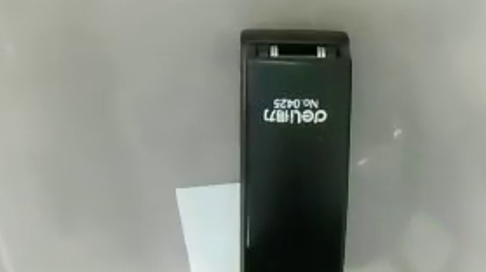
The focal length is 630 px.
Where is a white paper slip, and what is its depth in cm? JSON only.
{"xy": [206, 243], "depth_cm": 22.1}
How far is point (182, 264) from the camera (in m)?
0.23
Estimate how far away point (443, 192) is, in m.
0.21
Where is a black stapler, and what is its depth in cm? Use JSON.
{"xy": [293, 224], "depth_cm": 16.7}
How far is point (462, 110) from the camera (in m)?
0.20
